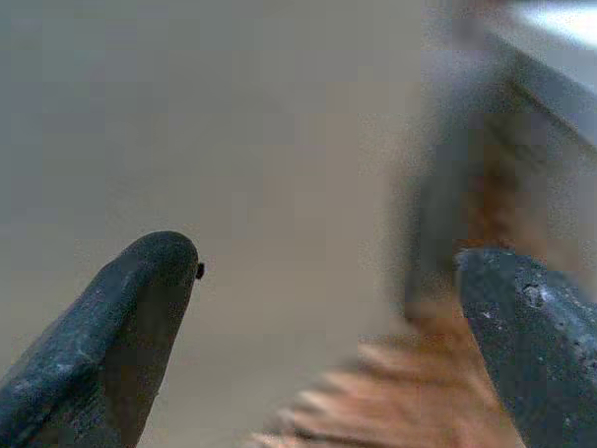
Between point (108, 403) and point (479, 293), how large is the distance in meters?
0.08

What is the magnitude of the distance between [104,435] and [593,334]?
0.08 metres

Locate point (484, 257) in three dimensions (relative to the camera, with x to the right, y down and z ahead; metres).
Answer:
(0.042, 0.007, 0.089)

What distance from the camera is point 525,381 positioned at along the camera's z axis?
7.5 cm

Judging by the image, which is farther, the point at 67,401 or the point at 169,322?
the point at 169,322

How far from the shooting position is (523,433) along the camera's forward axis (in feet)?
0.26

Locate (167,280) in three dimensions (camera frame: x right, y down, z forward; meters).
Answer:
(-0.027, 0.011, 0.082)

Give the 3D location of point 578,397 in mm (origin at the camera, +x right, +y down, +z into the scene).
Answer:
(43, 27, 62)

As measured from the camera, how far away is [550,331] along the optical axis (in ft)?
0.22

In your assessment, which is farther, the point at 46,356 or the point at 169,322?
the point at 169,322

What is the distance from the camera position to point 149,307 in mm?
72

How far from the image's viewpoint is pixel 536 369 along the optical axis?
0.07 m

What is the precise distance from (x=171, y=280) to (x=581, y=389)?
0.07 meters

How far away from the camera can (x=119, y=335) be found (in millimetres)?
62

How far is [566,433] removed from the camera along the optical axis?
6.6 cm

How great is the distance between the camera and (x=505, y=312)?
0.08 metres

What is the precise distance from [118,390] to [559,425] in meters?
0.07

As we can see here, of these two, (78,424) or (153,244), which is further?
(153,244)

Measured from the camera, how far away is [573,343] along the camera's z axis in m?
0.06
